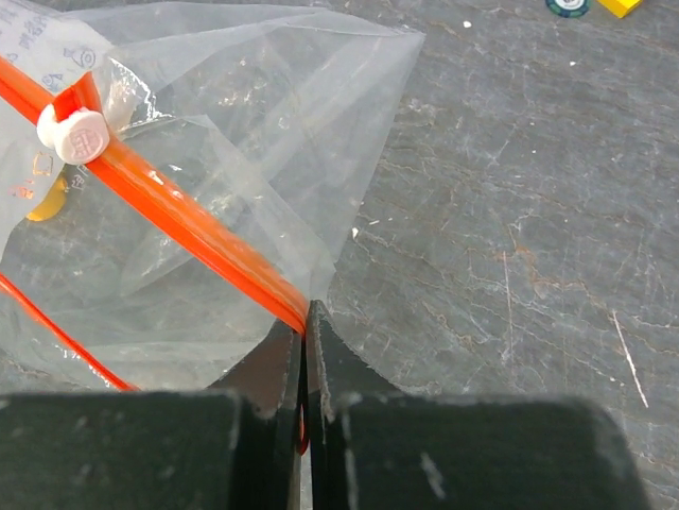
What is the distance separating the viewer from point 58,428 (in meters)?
0.032

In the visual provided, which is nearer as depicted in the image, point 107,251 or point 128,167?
point 128,167

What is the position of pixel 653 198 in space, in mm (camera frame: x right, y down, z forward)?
(250, -45, 380)

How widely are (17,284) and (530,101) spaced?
0.448 meters

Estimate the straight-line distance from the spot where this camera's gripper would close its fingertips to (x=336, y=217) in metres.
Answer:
0.224

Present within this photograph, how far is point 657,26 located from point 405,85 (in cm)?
23.5

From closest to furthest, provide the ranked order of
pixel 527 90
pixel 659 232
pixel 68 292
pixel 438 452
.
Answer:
pixel 438 452 < pixel 68 292 < pixel 659 232 < pixel 527 90

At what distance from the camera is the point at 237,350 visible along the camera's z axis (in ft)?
1.103

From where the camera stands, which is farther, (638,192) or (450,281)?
(638,192)

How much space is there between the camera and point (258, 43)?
0.410m

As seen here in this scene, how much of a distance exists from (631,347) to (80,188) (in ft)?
1.466

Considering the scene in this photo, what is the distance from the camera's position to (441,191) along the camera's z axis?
37.6cm

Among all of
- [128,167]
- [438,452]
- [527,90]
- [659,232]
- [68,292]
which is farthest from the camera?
[527,90]

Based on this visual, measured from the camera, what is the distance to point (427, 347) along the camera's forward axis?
1.118 feet

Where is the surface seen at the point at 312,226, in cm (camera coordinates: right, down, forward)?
(-2.2, -2.2, 36.5)

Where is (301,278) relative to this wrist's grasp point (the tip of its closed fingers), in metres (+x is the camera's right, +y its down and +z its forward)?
(-0.018, 0.001, 0.203)

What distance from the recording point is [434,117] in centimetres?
39.5

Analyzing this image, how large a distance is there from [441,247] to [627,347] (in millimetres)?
151

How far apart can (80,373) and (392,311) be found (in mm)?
237

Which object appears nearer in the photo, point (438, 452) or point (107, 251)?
point (438, 452)

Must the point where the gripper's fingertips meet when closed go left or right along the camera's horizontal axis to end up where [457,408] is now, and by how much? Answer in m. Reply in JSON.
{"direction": "right", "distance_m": 0.020}

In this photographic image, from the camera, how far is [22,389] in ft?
1.057

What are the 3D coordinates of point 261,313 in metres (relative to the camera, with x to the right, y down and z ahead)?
(-0.059, 0.044, 0.344)

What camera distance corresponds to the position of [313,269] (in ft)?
1.163

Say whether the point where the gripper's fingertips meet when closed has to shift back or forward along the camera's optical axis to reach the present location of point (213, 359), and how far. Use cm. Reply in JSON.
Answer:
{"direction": "forward", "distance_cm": 18.4}

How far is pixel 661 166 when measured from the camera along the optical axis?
0.388m

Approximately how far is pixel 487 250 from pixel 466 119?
11.6 cm
